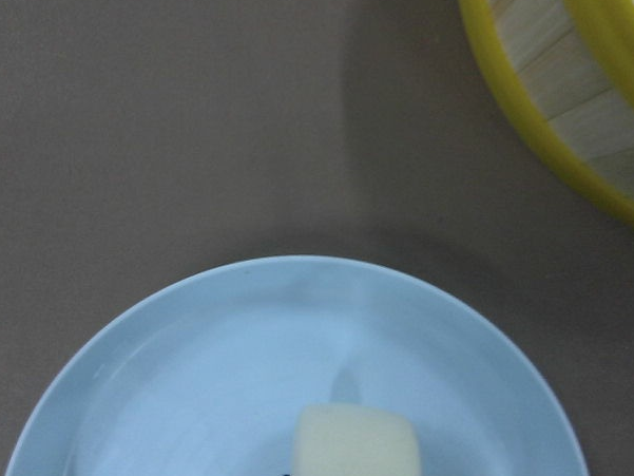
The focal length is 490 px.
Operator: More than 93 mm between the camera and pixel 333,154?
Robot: Yes.
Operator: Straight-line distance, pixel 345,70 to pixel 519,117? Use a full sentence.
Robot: The segment joining pixel 345,70 and pixel 519,117 has a length of 60 mm.
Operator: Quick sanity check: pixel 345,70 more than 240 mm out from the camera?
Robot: No.
